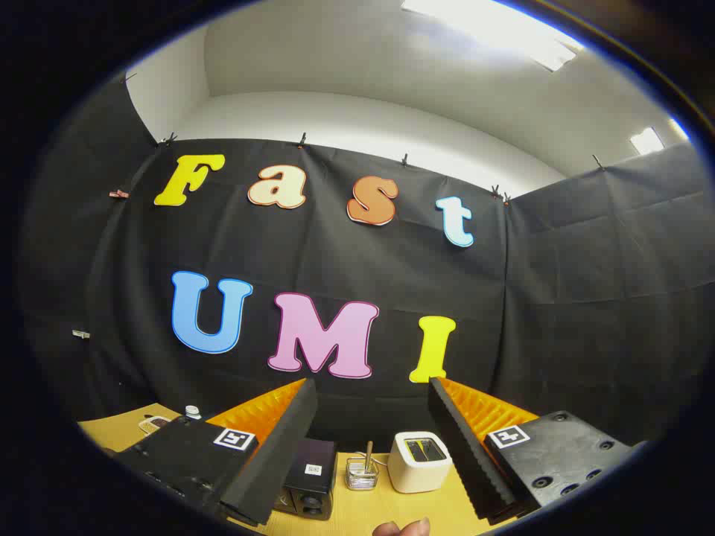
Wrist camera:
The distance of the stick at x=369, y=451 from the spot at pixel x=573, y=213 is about 134.5 centimetres.
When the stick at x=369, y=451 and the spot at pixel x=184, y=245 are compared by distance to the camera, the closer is the stick at x=369, y=451.
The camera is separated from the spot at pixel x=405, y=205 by 104.6 centimetres.
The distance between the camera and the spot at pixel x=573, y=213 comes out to 77.1 centimetres.
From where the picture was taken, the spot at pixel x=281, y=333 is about 78.9 centimetres away.
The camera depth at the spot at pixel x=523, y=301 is 91.2 centimetres.
